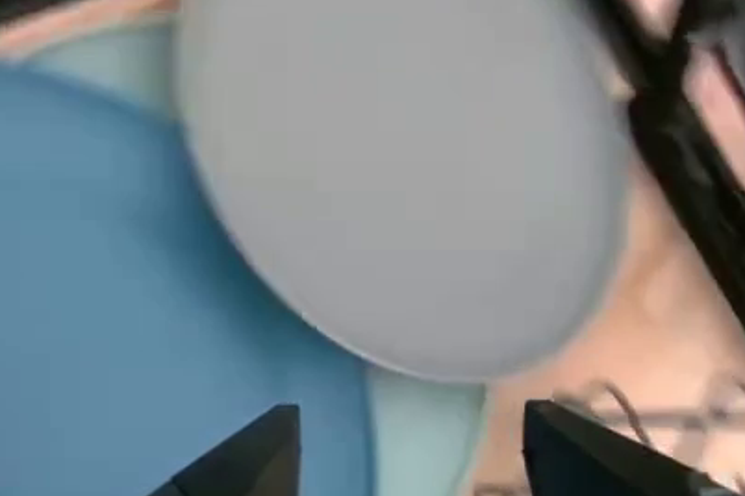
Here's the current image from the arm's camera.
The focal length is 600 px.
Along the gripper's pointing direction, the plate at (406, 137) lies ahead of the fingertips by 25 centimeters.
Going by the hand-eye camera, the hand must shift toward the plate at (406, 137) up.
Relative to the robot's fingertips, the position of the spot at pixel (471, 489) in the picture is lower.
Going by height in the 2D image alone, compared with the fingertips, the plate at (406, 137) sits higher.
